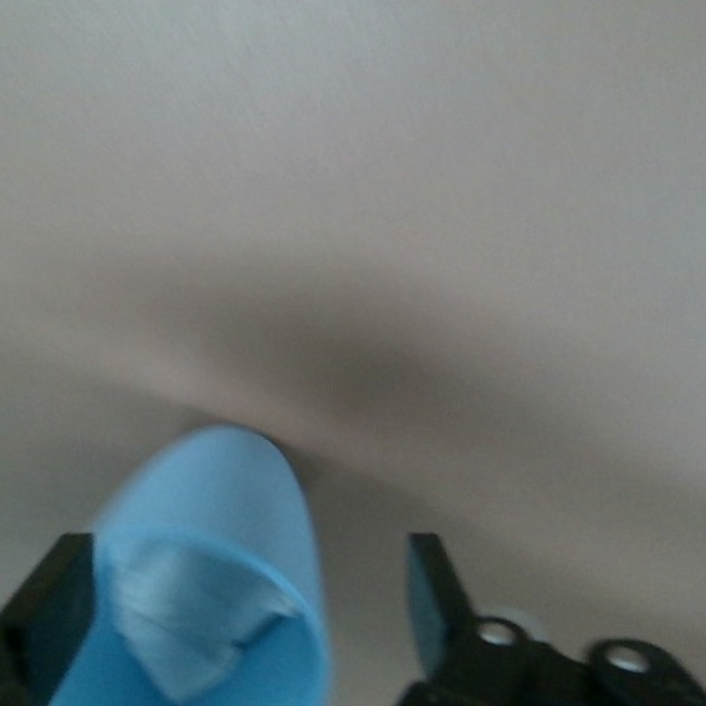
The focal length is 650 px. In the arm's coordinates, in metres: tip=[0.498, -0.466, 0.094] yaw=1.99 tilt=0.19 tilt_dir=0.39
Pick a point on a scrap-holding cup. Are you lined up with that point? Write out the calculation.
Scrap-holding cup: at (226, 497)
Spot straight below the gripper: (251, 552)
Gap right in the picture ≈ -0.009 m
Gap up in the picture ≈ -0.001 m
Picture right, in the arm's axes = (cos(yaw), sin(yaw)) = (cos(1.99), sin(1.99)) = (-0.407, 0.913)
Picture up, in the arm's axes = (-sin(yaw), cos(yaw)) = (-0.913, -0.407)
Move = gap right * picture right + gap up * picture up = -0.009 * (-0.407, 0.913) + (-0.001) * (-0.913, -0.407) = (0.005, -0.008) m
New position = tip + move = (0.498, -0.466) + (0.005, -0.008) = (0.503, -0.474) m
Distance to move = sqrt(0.005^2 + (-0.008)^2) = 0.009 m
Lined up (within 0.02 m)? 0.009 < 0.02, so yes
